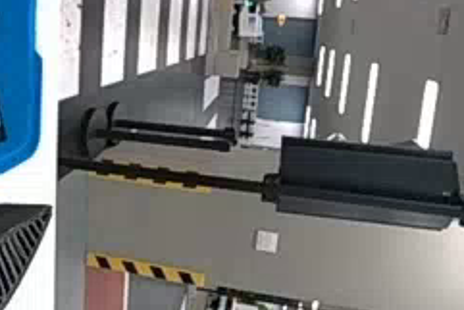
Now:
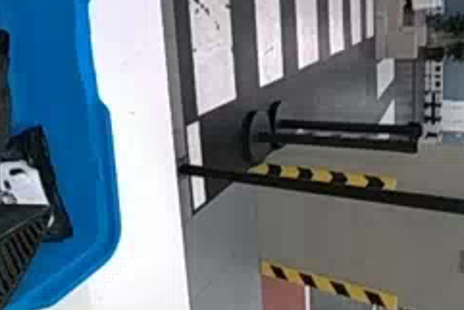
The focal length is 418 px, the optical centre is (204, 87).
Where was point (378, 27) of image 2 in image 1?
[209, 47]
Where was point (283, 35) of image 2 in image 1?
[127, 41]
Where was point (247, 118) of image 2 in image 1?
[86, 114]
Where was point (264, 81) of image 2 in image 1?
[105, 82]
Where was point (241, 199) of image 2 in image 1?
[77, 188]
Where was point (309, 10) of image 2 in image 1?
[151, 22]
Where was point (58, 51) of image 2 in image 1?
[14, 15]
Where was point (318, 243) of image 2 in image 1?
[142, 231]
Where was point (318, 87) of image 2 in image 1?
[153, 94]
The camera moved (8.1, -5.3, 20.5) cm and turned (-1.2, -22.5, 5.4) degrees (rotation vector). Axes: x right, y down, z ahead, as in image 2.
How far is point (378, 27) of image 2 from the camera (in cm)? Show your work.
In image 1: (209, 47)
Lens distortion: small
Without the rotation = (209, 47) rotated by (1.2, 22.5, -5.4) degrees = (378, 26)
Disparity in y = 26 - 27 = -1 px, too small to triangulate
Estimated depth: about 624.9 cm
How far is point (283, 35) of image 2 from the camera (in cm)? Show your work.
In image 1: (127, 41)
Lens distortion: small
Without the rotation = (127, 41) rotated by (1.2, 22.5, -5.4) degrees = (289, 31)
Disparity in x = 289 - 283 = 6 px, too small to triangulate
Estimated depth: about 292.8 cm
